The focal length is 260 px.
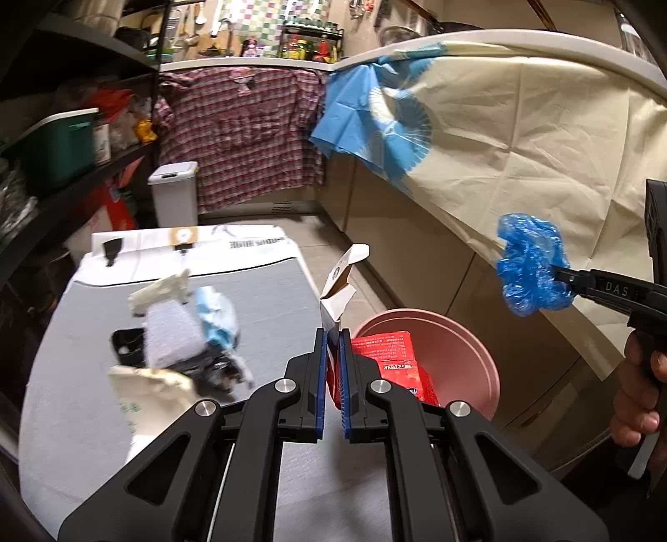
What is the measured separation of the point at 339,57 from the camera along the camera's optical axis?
120.6 centimetres

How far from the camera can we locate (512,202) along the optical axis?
320 millimetres

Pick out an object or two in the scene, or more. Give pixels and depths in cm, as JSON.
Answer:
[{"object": "white bin", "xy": [173, 194], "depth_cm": 82.7}, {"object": "pink basin", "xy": [458, 341], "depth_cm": 40.8}, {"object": "white scrubber", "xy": [171, 333], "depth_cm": 22.1}, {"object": "grey table", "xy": [271, 301], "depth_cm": 34.8}, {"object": "draped counter", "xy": [520, 145], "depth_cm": 29.3}, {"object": "blue face mask", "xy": [216, 316], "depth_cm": 27.6}]

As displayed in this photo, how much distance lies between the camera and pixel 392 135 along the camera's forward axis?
0.563 meters

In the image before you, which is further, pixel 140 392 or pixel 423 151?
pixel 423 151

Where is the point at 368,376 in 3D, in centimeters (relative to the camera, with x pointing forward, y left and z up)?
(8.2, -1.2, -3.6)

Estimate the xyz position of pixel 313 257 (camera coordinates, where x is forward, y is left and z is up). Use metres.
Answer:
(1.059, 0.085, 0.056)

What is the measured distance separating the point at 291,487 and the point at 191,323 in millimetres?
190

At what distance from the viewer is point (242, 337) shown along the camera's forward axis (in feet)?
0.955

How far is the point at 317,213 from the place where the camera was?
1420mm

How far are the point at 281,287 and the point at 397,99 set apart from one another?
54.3 cm

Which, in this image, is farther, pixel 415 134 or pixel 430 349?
pixel 415 134

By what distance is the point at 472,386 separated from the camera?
0.361 metres

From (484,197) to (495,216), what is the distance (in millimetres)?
40

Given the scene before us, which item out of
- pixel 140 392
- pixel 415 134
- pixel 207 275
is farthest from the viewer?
pixel 415 134

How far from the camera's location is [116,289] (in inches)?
12.14

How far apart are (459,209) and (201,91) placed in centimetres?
109.9

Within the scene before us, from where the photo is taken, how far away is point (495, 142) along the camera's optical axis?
1.096ft
